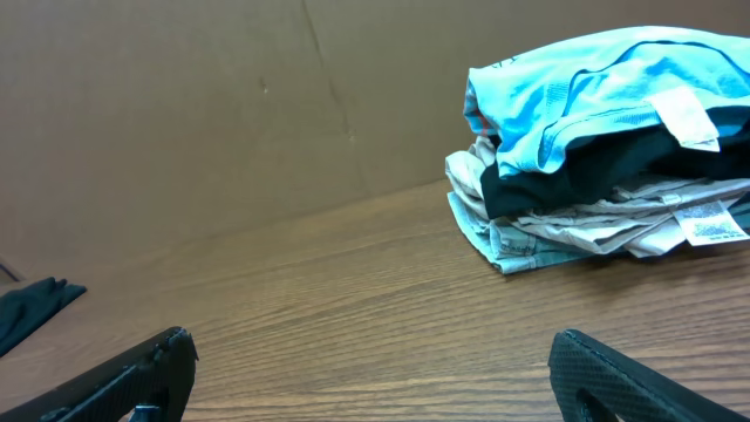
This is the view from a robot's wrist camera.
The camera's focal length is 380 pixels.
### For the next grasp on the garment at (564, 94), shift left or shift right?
Right

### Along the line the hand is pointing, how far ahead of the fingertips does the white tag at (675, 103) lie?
22 cm

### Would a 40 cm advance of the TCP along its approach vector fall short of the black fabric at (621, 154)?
No

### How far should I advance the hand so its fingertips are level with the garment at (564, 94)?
26 cm

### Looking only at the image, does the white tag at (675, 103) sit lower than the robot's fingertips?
No

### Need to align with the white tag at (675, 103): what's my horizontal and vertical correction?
Right by 22 cm / up by 3 cm

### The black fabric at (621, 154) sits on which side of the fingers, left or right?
Right

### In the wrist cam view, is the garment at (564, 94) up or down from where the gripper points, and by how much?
Up by 3 cm

